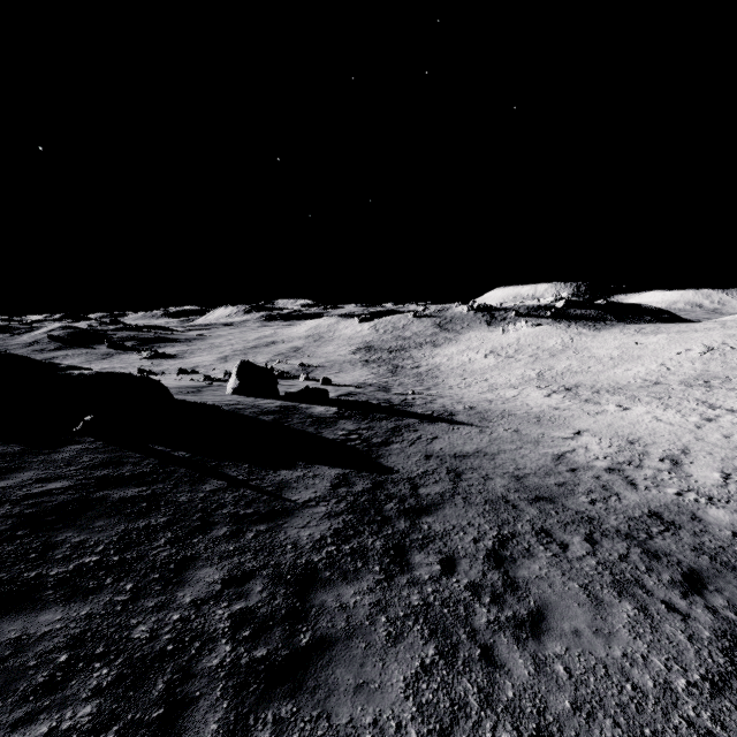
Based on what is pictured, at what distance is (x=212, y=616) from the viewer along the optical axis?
5449 mm

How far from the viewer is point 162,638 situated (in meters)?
4.94

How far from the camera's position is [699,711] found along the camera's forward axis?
4.88 metres

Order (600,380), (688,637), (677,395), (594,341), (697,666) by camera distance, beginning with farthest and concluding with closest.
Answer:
1. (594,341)
2. (600,380)
3. (677,395)
4. (688,637)
5. (697,666)

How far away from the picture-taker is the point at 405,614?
6086mm

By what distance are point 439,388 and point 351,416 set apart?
22923 mm

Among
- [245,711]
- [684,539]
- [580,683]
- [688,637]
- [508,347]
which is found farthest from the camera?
[508,347]

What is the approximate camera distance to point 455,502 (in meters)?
10.8

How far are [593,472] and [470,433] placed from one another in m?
6.20

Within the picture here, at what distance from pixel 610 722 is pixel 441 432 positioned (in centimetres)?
1459

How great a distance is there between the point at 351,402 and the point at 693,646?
21720 millimetres

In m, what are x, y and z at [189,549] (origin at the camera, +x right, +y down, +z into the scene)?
(-3.37, 3.41, 6.93)

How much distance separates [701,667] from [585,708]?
238 centimetres

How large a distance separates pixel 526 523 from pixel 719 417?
18.6 meters

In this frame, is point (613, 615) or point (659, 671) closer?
point (659, 671)

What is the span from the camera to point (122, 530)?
7207 mm

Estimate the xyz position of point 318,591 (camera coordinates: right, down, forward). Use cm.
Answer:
(-87, 385, 636)

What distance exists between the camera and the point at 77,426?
12766 millimetres

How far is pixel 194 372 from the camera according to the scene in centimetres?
6900

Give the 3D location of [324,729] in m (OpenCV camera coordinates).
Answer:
(-0.50, 4.04, 4.12)

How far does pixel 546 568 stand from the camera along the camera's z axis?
25.8 feet

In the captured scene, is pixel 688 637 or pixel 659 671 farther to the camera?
pixel 688 637

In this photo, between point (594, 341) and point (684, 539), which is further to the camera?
point (594, 341)
